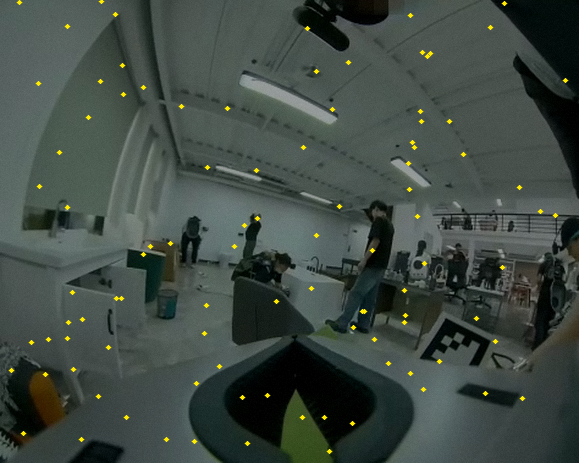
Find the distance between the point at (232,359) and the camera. About 0.2 feet.
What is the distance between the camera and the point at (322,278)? About 8.8 feet.
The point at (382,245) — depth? About 6.4 feet.
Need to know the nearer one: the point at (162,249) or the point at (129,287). The point at (129,287).
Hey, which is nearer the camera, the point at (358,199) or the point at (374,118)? The point at (374,118).
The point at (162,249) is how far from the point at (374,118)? About 12.6 feet.
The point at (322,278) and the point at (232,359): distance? About 9.0 feet.
